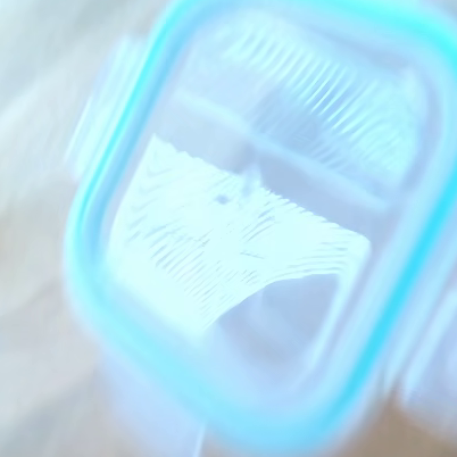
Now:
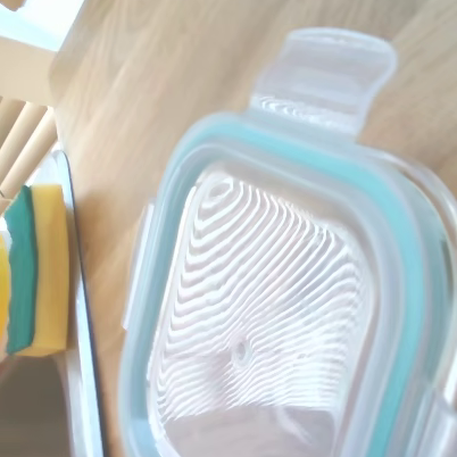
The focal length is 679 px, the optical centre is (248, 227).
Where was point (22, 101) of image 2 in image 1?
out of view
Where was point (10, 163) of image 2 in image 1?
out of view
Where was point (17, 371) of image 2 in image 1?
out of view
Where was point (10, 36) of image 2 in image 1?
out of view
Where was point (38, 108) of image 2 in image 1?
out of view
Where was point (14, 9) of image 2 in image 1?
out of view
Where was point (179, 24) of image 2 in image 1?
out of view
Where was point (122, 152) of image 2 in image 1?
out of view
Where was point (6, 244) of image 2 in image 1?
out of view
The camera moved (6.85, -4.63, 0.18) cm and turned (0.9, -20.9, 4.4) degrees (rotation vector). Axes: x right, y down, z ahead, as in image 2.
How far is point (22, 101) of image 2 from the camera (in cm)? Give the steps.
In image 1: out of view, so can't triangulate
Estimated depth ~ 62.7 cm
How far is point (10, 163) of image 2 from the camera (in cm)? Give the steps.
In image 1: out of view, so can't triangulate
Estimated depth ~ 69.7 cm
